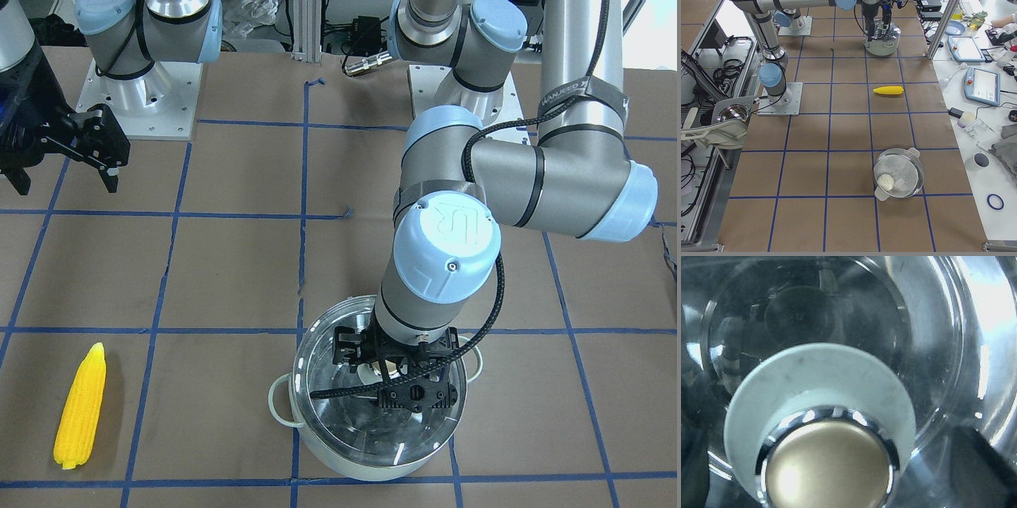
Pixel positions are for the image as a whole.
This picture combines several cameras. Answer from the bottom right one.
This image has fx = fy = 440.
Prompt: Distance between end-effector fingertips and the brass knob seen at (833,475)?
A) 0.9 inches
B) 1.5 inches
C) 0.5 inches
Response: A

